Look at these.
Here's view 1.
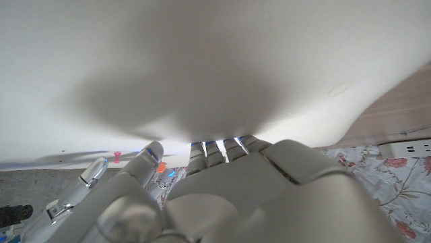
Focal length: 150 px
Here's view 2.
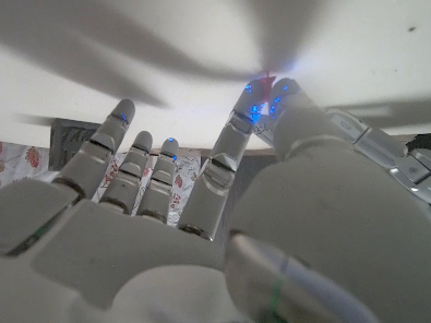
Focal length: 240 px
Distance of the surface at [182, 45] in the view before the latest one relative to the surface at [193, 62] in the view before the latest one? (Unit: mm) 8mm.
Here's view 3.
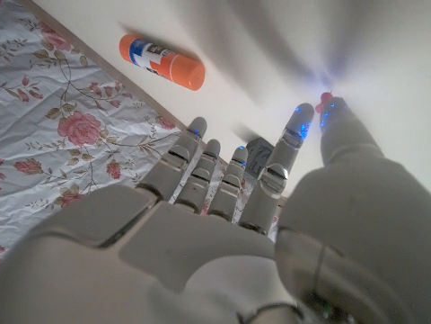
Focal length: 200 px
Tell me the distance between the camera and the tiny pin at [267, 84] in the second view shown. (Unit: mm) 147mm.
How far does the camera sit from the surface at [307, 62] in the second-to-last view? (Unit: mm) 140mm.
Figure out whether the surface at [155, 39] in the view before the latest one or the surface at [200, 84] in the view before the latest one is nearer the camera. The surface at [155, 39] in the view before the latest one.
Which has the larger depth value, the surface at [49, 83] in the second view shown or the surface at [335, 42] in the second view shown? The surface at [49, 83] in the second view shown.
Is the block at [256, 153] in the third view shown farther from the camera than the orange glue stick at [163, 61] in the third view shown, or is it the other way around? The block.
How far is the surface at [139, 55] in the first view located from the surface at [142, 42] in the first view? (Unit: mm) 6mm.
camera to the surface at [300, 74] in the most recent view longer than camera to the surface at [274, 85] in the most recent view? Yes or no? No.
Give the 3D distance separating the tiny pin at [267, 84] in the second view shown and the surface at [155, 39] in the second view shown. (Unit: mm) 69mm.
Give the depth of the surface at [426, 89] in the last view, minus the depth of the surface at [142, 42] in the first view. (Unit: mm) 57mm.
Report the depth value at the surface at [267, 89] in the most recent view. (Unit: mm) 187mm.
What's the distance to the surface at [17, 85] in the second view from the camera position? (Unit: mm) 145mm.
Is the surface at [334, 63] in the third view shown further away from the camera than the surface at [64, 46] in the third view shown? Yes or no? No.
